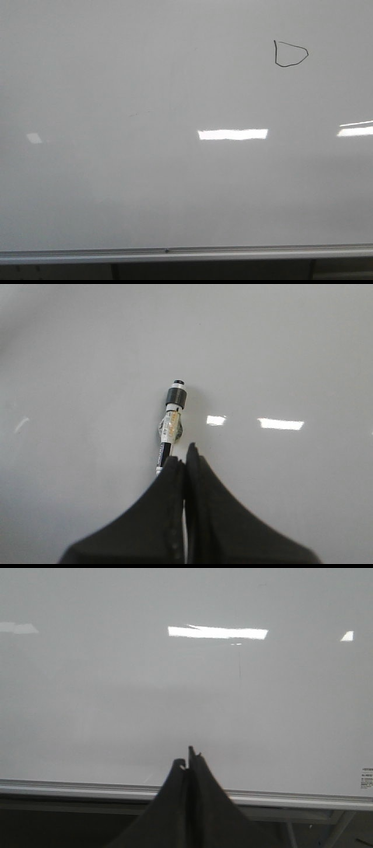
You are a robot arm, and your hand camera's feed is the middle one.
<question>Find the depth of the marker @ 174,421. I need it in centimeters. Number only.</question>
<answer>34.3</answer>
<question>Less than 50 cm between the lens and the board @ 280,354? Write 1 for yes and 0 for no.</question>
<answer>1</answer>
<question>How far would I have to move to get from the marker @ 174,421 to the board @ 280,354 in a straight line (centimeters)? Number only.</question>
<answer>16.3</answer>
